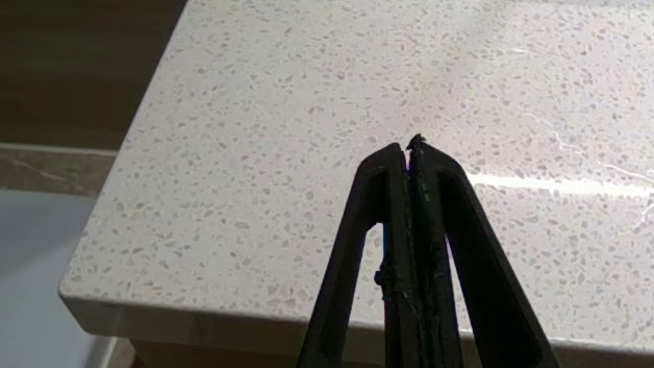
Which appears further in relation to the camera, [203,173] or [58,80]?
[58,80]

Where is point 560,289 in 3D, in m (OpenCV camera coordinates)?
(0.106, 0.048, 0.304)

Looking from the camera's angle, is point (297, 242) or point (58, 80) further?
point (58, 80)

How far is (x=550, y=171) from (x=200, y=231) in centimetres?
18.4

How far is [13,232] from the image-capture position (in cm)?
64.6

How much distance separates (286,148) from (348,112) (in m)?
0.044

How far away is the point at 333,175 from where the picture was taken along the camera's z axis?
0.364 m

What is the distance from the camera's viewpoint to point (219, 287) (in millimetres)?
324

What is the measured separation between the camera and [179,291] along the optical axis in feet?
1.062

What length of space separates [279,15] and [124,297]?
0.733 ft

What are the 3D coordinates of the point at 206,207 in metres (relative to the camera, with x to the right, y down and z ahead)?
(-0.063, 0.013, 0.357)

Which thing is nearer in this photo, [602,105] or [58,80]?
[602,105]

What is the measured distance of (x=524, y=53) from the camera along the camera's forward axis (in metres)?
0.414

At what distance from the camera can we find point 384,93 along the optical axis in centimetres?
40.2

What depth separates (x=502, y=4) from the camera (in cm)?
44.9

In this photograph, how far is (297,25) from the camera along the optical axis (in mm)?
450

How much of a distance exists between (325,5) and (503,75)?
133 millimetres

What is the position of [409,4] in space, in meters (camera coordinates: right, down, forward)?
(0.055, -0.120, 0.457)

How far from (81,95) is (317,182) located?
40.3 centimetres

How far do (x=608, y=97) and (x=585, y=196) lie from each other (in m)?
0.079

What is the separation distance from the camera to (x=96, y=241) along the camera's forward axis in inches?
13.81
